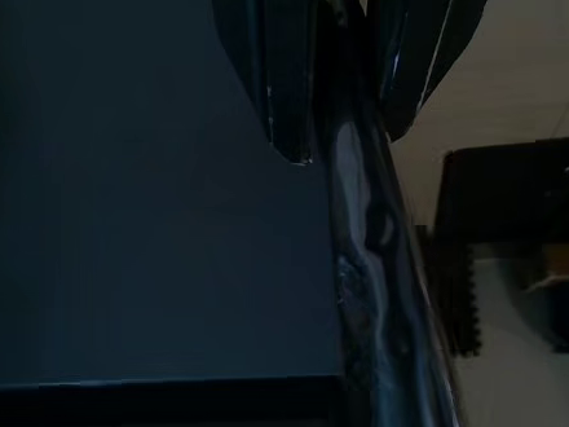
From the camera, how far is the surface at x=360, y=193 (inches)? Around 3.1 in.
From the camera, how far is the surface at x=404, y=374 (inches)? Around 2.9 in.
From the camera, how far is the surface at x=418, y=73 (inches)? Around 3.3 in.
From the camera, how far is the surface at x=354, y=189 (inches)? Around 3.1 in.
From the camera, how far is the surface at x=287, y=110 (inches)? Around 3.2 in.
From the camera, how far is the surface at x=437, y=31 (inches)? Around 2.9 in.
